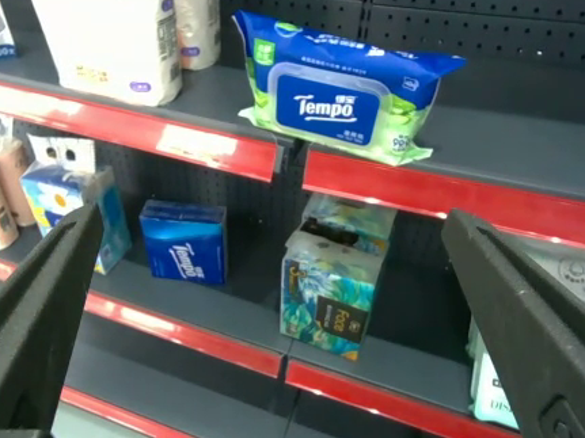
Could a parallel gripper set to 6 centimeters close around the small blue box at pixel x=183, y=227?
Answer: No
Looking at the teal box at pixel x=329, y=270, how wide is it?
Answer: 13.3 centimeters
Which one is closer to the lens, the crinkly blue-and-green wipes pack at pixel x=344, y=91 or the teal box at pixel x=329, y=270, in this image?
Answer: The crinkly blue-and-green wipes pack
